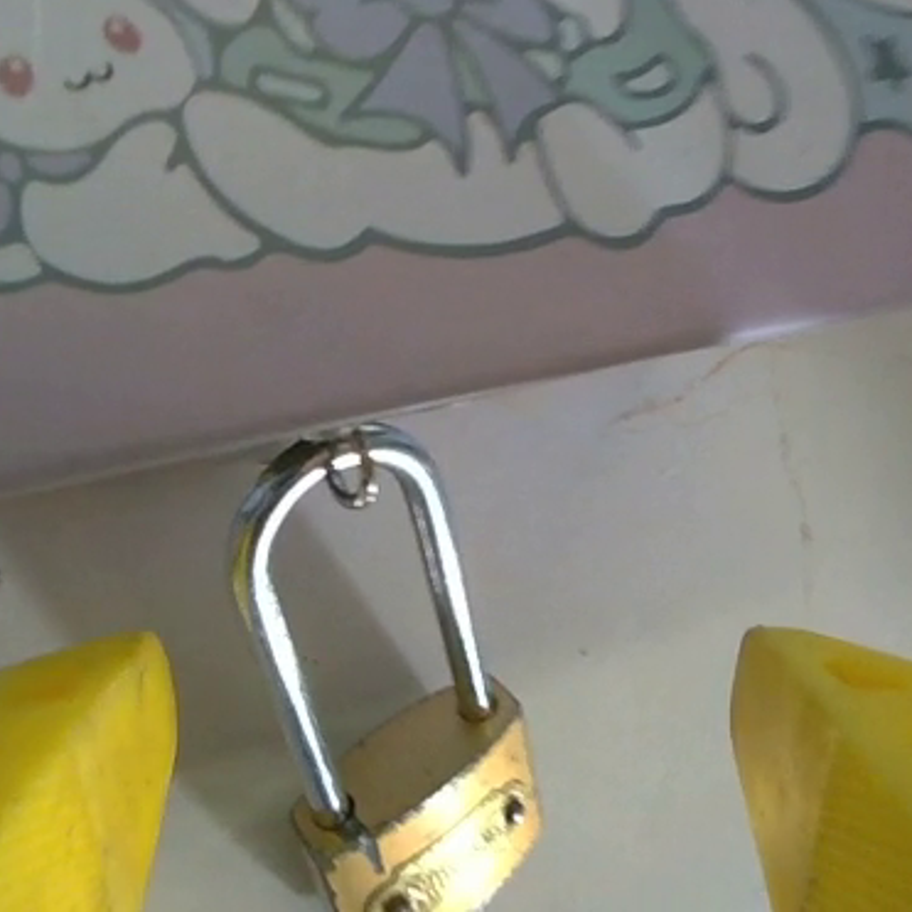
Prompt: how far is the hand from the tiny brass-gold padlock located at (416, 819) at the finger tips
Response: 26 mm.

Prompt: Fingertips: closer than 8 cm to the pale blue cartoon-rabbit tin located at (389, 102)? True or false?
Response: True.

